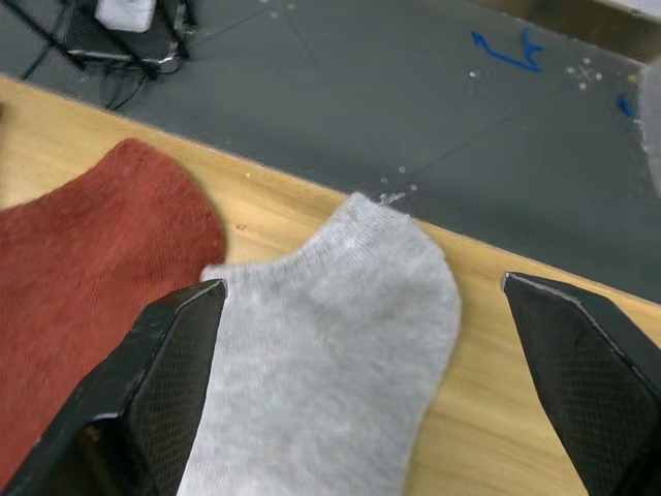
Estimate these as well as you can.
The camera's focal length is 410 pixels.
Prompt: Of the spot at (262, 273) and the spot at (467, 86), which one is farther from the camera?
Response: Of the spot at (467, 86) and the spot at (262, 273), the more distant from the viewpoint is the spot at (467, 86).

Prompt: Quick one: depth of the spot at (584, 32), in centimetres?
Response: The spot at (584, 32) appears at a camera distance of 92.5 centimetres.

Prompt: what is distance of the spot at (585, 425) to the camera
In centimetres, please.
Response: The estimated depth of the spot at (585, 425) from the camera is 7.0 centimetres.

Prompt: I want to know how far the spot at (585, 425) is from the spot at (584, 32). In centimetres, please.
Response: The estimated distance from the spot at (584, 32) to the spot at (585, 425) is 114.7 centimetres.

